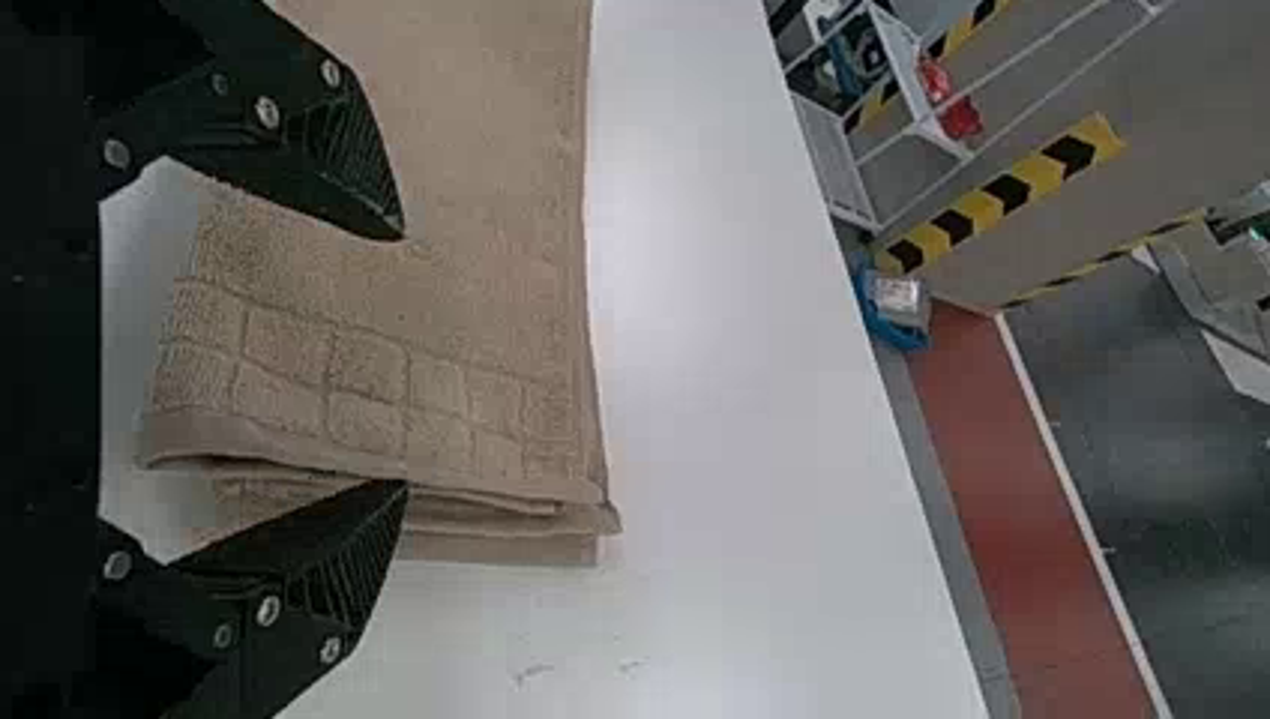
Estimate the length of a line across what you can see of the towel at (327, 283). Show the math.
True span ≈ 18.6 cm
Edge pixels: (178, 283), (582, 283)
Span in the image = 582 − 178 = 404 px
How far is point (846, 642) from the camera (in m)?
0.379
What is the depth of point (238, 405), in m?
0.229
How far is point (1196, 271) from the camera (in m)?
5.574
